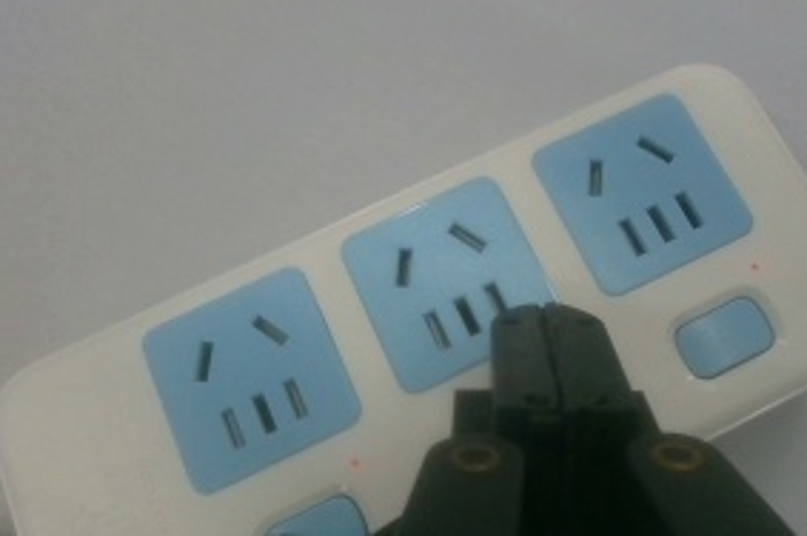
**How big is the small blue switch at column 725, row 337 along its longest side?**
I'd guess 1.8 centimetres.

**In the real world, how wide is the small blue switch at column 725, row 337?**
Approximately 1.1 centimetres.

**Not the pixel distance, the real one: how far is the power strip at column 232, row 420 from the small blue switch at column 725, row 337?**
About 9.3 centimetres apart.

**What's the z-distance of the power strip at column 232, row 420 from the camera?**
Somewhere near 11.5 centimetres.

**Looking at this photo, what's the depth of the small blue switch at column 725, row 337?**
It's 11.6 centimetres away.

